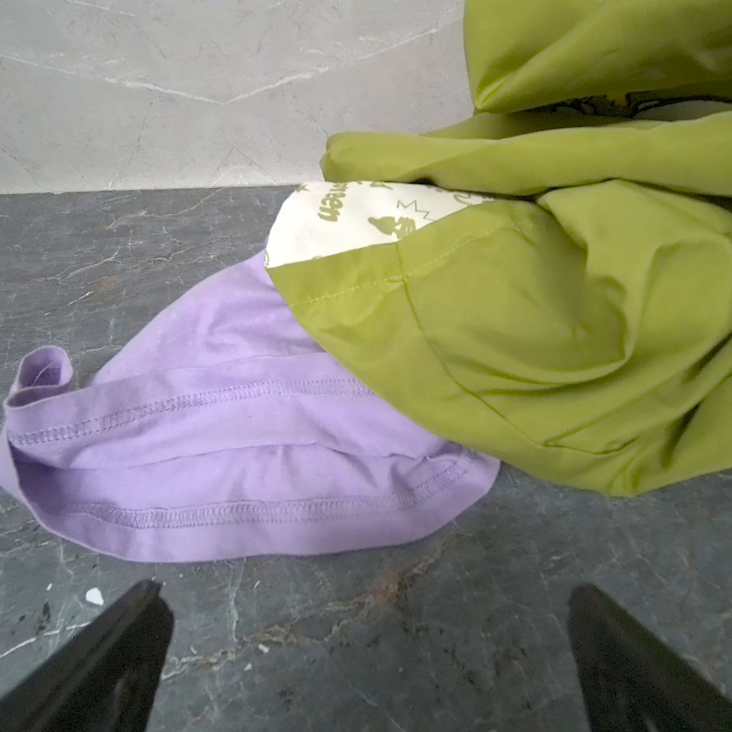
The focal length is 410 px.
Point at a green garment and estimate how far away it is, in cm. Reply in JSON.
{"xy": [630, 333], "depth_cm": 14.3}
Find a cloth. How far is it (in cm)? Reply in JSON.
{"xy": [223, 448], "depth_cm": 18.9}
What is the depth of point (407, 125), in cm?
39.1
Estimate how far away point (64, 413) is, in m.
0.174
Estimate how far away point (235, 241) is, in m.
0.334
